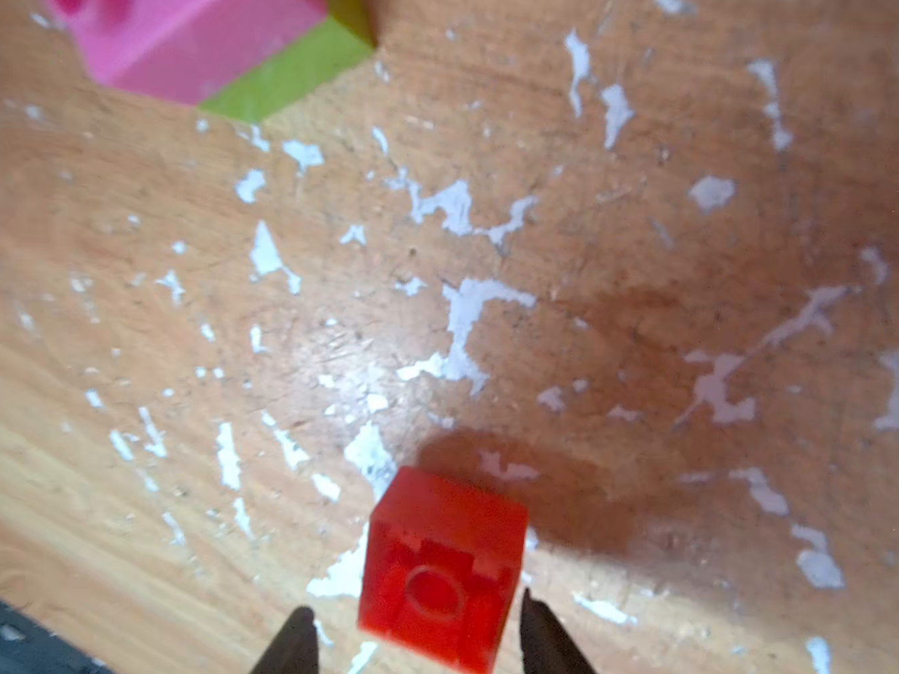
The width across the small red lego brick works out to 0.032 metres.
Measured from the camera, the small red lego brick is 0.097 metres away.
